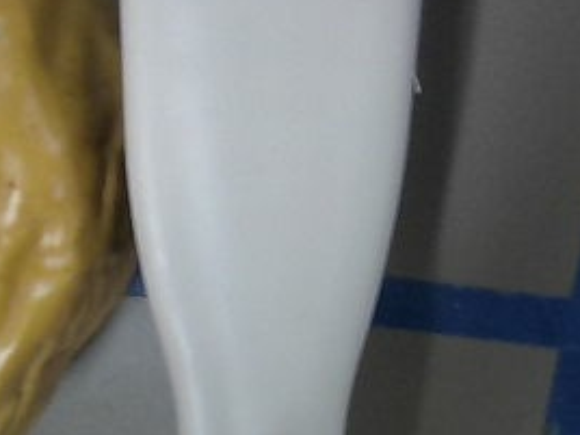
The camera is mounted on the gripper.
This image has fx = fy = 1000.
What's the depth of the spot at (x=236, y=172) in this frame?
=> It's about 13.3 cm away.
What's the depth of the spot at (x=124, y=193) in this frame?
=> It's about 15.3 cm away.
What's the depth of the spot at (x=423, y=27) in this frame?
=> It's about 17.9 cm away.
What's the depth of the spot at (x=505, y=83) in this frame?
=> It's about 17.9 cm away.
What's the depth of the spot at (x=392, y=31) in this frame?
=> It's about 13.8 cm away.
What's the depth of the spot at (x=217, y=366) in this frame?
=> It's about 13.5 cm away.
